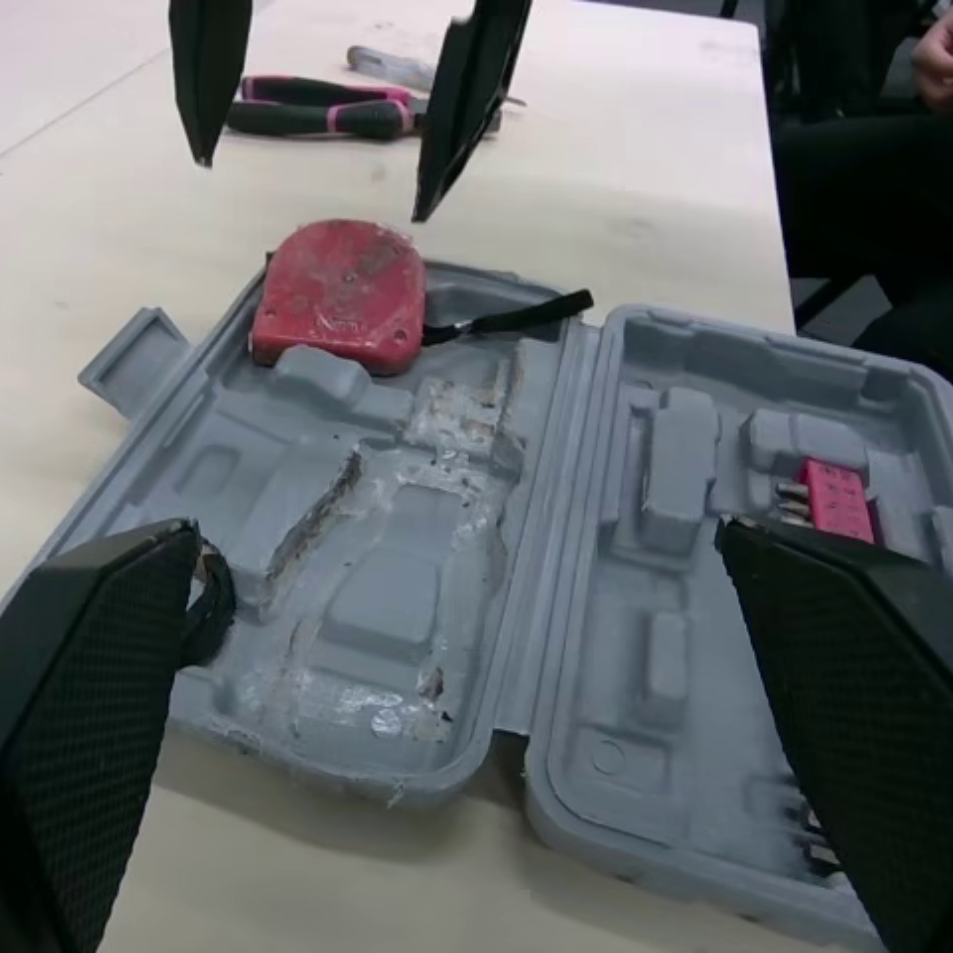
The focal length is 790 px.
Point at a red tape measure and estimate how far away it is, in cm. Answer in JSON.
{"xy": [344, 294], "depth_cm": 27.9}
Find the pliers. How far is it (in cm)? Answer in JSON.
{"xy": [344, 104], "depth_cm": 45.3}
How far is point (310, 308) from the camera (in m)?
0.275
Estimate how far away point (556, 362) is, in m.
0.270
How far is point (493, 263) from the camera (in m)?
0.349
